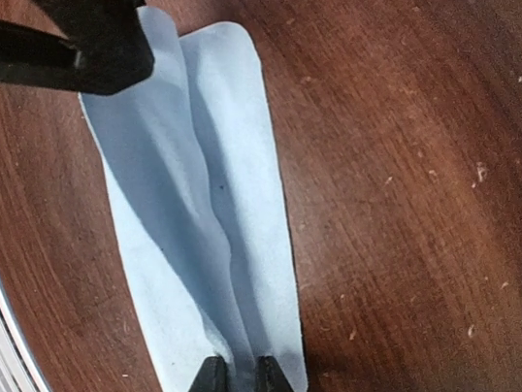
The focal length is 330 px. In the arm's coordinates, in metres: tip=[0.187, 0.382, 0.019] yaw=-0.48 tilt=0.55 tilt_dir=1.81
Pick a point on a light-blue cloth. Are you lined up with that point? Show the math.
Light-blue cloth: pixel (185, 142)
Spot straight below the gripper: (239, 369)
Gap right in the picture: about -0.015 m
Gap up in the picture: about 0.069 m
Picture right, in the arm's axes = (cos(yaw), sin(yaw)) = (cos(-0.48), sin(-0.48)) = (0.887, -0.462)
Picture up, in the arm's axes = (-sin(yaw), cos(yaw)) = (0.462, 0.887)
Move = gap right * picture right + gap up * picture up = -0.015 * (0.887, -0.462) + 0.069 * (0.462, 0.887) = (0.019, 0.068) m
Goal = tip + move = (0.187, 0.382) + (0.019, 0.068) = (0.206, 0.450) m
Distance to move = sqrt(0.019^2 + 0.068^2) = 0.071 m
Lined up (within 0.02 m)? 0.071 >= 0.02, so no
